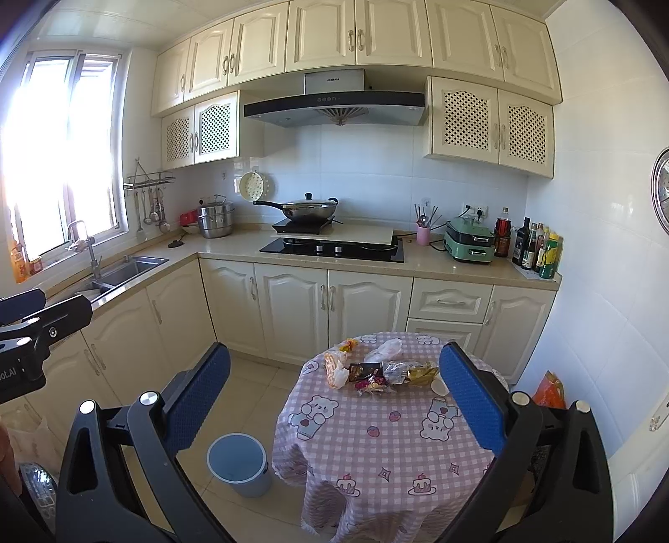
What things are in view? Cabinets, range hood, pan, sink, bottles, bucket, table
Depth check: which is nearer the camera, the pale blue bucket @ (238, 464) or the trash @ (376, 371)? trash
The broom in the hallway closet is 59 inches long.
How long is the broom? The broom is 59 inches long.
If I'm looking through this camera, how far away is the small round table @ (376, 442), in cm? 44.6
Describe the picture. A bright kitchen with cream cabinets, a stove under a dark hood, and a cloth-covered table holding wrappers, seen between two gripper jaws.
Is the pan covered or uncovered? The pan is covered with a lid.
